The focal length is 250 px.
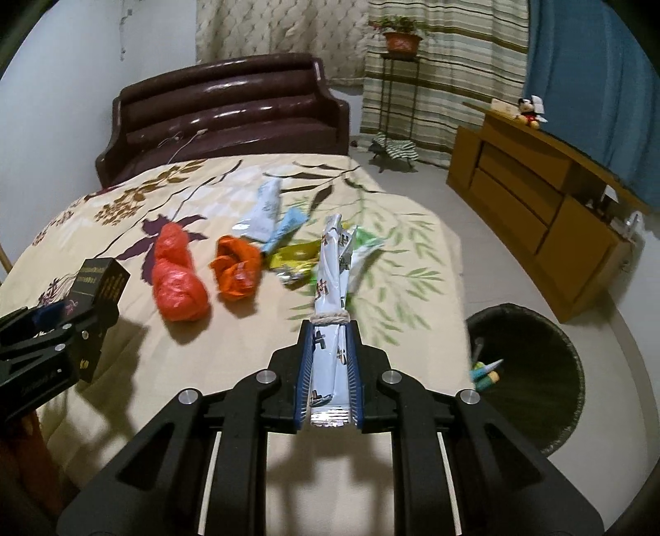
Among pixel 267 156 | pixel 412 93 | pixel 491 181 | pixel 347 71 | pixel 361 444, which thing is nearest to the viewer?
pixel 361 444

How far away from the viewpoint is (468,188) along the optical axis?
149.6cm

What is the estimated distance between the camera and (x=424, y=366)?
156mm

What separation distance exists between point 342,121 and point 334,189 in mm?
1590

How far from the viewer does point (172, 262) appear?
17.6 centimetres

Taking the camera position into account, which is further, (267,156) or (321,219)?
(267,156)

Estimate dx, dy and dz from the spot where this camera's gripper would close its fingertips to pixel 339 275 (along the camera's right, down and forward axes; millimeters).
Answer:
(4, -32, 3)

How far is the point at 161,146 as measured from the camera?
4.875 feet

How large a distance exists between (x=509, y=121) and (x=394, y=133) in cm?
112.4

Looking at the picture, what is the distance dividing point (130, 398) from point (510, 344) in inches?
19.59

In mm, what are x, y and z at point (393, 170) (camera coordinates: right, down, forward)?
(506, -769, 1912)

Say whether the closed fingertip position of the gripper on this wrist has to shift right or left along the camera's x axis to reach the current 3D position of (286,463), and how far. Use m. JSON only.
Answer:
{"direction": "left", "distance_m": 0.026}

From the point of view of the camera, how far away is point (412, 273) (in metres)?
0.220

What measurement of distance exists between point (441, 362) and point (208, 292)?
0.640ft

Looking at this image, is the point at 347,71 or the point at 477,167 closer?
the point at 477,167

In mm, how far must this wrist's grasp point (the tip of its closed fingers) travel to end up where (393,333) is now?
67

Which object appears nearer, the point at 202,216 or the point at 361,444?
the point at 361,444

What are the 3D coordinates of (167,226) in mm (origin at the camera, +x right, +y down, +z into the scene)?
(-144, -35, 189)

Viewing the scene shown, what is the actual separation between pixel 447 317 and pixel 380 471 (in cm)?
12.6

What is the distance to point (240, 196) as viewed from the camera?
12.79 inches

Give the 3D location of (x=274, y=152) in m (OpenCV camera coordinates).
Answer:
(-0.387, -0.780, 1.601)

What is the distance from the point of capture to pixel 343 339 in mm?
109

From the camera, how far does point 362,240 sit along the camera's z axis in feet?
0.728

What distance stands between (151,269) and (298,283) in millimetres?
162

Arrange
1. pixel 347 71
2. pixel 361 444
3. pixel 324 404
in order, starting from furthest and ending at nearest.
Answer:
pixel 347 71 > pixel 361 444 > pixel 324 404

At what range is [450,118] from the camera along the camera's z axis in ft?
5.515

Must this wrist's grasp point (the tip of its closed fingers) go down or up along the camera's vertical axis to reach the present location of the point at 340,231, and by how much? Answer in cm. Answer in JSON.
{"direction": "up", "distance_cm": 5.7}
